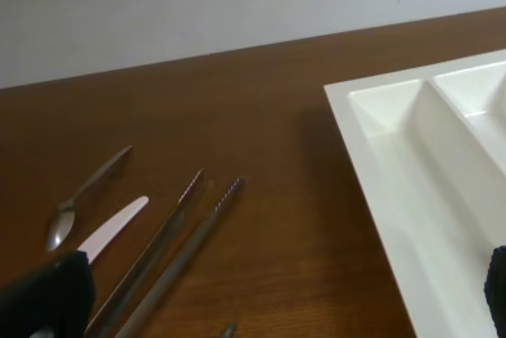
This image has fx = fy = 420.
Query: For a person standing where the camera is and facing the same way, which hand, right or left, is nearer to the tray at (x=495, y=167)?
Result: right
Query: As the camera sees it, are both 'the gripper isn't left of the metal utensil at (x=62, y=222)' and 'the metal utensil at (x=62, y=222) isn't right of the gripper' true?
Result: yes
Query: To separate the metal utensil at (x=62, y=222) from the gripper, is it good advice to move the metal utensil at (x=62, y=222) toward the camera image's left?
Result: yes
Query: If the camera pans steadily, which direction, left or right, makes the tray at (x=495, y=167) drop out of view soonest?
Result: left
